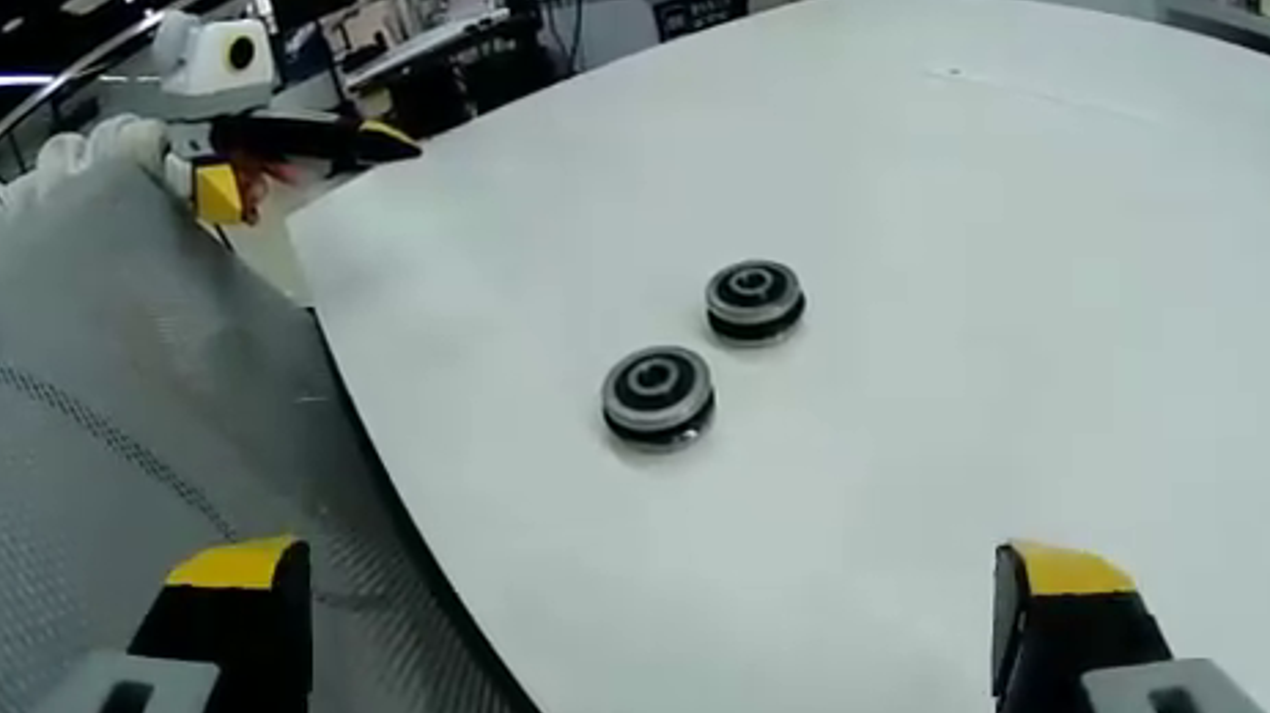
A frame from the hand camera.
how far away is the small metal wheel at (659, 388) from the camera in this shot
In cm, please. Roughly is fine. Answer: 21 centimetres from the camera.
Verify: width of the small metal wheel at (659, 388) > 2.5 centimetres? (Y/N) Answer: Y
